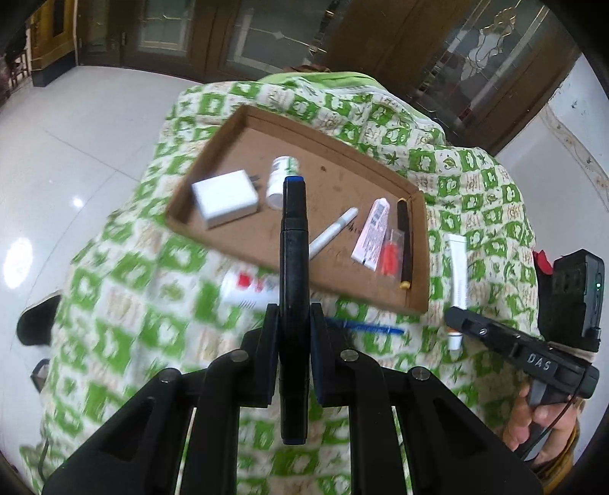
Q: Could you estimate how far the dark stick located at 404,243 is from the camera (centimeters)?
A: About 29.8 cm
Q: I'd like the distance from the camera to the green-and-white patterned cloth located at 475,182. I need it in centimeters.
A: About 29.0 cm
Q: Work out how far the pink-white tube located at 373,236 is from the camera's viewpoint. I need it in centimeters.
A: About 28.4 cm
